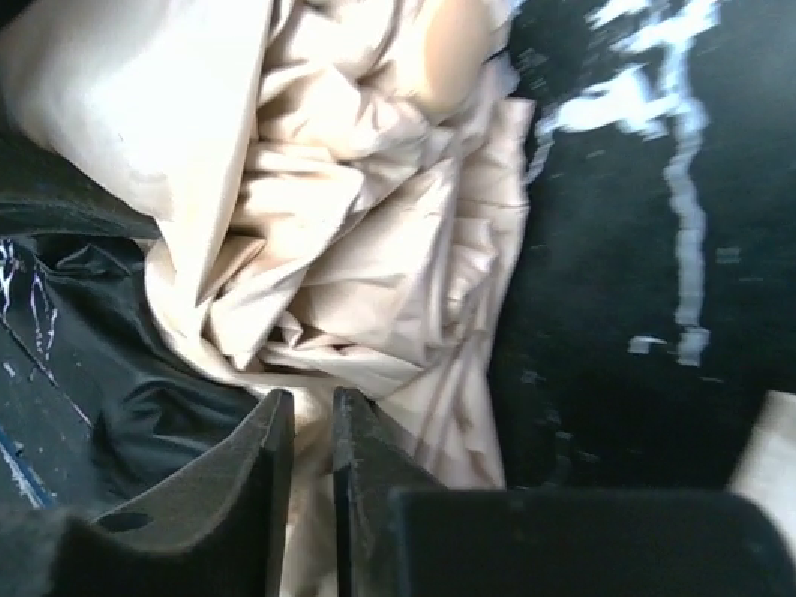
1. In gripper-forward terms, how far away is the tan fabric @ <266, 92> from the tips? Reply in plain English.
Projected onto the approach axis, the distance from the fingertips to the tan fabric @ <266, 92> comes to 0.010m.
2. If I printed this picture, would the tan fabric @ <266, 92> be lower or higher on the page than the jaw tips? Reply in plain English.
In the picture, the tan fabric @ <266, 92> appears higher than the jaw tips.
